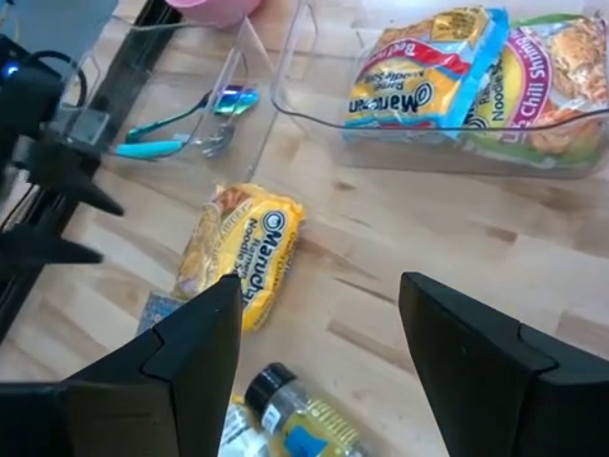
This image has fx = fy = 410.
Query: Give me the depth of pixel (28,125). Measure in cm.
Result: 26.3 cm
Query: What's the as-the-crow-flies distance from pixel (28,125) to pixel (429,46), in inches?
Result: 11.7 in
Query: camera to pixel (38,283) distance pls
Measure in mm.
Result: 539 mm
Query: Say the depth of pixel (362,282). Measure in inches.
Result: 13.9 in
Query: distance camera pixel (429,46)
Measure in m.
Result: 0.327 m
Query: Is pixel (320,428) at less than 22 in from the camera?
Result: yes
